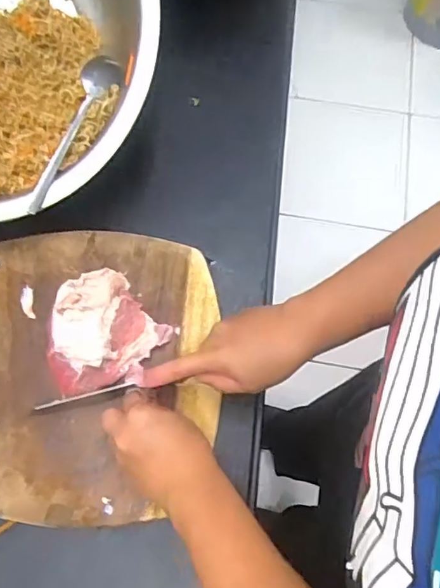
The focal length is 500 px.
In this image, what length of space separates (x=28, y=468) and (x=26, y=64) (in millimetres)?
412

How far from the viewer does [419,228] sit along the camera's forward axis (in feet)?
1.280

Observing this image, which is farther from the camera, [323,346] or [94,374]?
[94,374]

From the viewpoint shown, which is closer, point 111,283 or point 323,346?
point 323,346

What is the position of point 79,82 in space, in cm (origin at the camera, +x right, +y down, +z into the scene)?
(-14.3, -21.3, 50.7)

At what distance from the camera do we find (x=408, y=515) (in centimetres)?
19.3

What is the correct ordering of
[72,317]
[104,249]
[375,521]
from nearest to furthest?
1. [375,521]
2. [72,317]
3. [104,249]

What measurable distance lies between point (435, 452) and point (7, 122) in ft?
1.633

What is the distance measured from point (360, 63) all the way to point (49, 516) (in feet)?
5.439

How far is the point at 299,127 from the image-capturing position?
1.507m

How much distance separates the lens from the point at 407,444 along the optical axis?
211 millimetres

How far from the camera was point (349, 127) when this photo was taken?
59.06 inches

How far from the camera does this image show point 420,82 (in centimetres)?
170.7

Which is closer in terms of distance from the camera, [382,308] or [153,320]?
[382,308]

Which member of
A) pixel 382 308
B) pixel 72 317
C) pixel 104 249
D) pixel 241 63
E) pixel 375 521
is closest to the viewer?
pixel 375 521

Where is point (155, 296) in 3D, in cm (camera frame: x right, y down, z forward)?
(-6.9, 0.4, 52.7)

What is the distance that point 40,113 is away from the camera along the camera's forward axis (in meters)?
0.516

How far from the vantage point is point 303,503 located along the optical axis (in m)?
1.114

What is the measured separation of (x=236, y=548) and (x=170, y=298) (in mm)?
261

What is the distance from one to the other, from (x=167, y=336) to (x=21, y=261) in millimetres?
180

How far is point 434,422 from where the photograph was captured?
8.20 inches

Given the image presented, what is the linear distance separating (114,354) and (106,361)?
0.011 meters

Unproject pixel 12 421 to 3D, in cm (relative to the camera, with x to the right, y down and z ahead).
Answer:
(-20.4, 12.6, 47.7)
